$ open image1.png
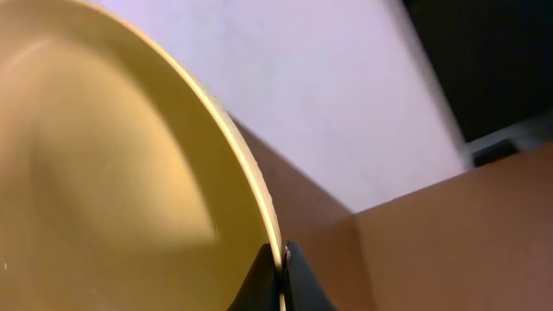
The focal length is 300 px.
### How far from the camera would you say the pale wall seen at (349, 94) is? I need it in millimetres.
613 millimetres

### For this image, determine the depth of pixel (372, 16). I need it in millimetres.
493 millimetres

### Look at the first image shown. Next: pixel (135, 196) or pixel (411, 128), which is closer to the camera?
pixel (135, 196)

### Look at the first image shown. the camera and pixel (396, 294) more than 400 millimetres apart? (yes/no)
yes

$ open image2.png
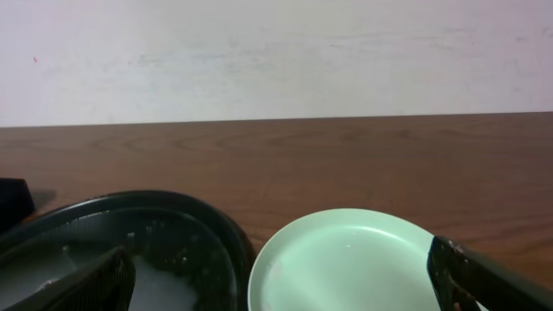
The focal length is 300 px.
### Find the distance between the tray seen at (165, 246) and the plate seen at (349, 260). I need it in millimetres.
204 millimetres

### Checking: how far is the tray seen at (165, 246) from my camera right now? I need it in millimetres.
336 millimetres

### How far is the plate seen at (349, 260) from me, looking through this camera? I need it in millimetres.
290 millimetres

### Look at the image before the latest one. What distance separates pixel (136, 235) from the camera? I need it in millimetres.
122 millimetres

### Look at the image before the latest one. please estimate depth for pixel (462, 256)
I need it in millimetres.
776 millimetres

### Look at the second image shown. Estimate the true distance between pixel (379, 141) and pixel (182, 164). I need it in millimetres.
337 millimetres

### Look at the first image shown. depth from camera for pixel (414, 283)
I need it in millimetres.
812 millimetres

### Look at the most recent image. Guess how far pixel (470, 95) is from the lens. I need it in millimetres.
544 millimetres

